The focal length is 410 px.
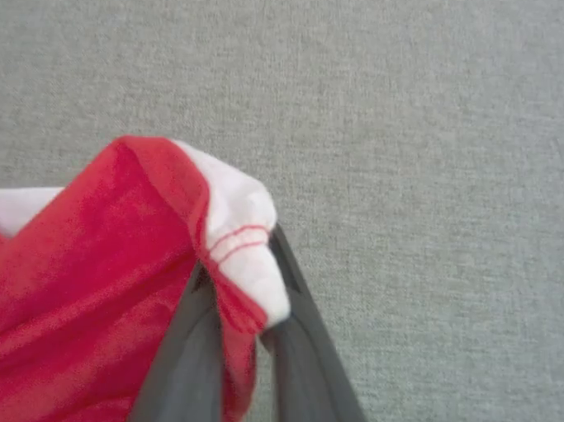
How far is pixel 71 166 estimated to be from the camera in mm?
146

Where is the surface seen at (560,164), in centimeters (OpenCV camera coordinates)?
(10.9, -1.9, 17.3)

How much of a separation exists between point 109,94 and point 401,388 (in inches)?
5.95

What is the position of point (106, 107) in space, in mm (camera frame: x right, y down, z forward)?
(-70, -42, 157)

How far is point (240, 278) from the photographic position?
0.07 metres

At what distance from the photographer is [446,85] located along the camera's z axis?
0.588 ft

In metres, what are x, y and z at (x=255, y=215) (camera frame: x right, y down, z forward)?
(-0.005, 0.001, 0.079)

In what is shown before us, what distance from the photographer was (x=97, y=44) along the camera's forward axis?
167 mm

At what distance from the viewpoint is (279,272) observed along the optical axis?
0.269 ft

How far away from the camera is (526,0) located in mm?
206

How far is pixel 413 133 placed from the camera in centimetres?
16.8

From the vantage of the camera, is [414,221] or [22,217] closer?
[22,217]

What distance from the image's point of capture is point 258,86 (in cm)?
16.8

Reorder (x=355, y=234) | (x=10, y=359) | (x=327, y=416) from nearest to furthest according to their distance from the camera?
(x=327, y=416)
(x=10, y=359)
(x=355, y=234)

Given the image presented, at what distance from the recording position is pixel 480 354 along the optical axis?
143 mm

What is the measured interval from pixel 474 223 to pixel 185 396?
13.1cm

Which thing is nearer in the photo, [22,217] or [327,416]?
[327,416]

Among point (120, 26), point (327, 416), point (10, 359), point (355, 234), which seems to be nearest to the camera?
point (327, 416)

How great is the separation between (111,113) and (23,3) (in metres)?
0.08

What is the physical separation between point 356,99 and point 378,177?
0.04m

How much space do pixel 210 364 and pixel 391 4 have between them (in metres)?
0.19

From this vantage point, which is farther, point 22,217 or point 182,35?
point 182,35
